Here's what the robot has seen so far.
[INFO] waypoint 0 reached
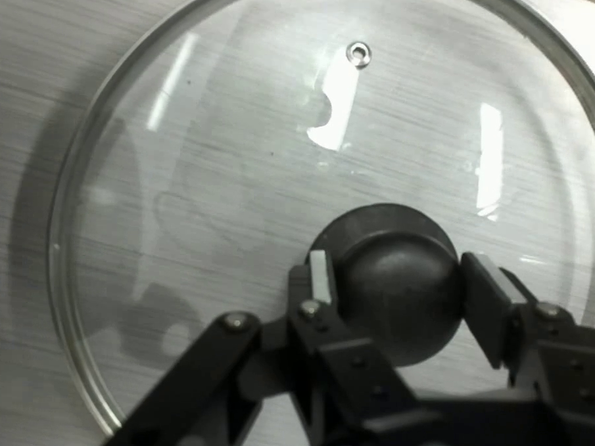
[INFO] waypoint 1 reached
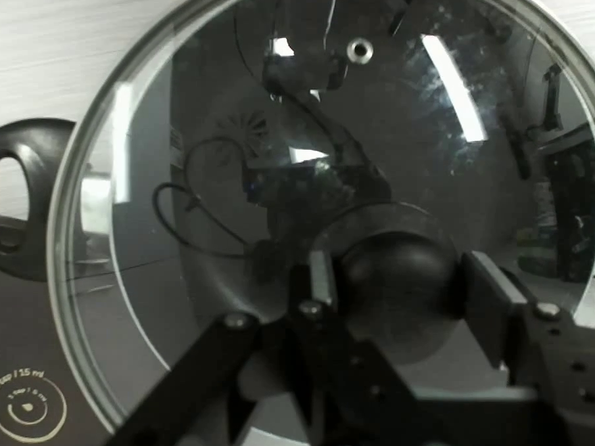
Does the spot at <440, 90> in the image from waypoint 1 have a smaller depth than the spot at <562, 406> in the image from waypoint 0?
no

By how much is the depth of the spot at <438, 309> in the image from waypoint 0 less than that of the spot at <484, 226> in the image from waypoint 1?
5.6 centimetres

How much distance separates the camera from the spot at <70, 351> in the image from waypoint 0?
20.3 centimetres

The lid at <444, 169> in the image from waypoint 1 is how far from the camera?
20.9 centimetres

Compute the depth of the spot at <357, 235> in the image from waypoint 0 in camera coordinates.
16.5 centimetres

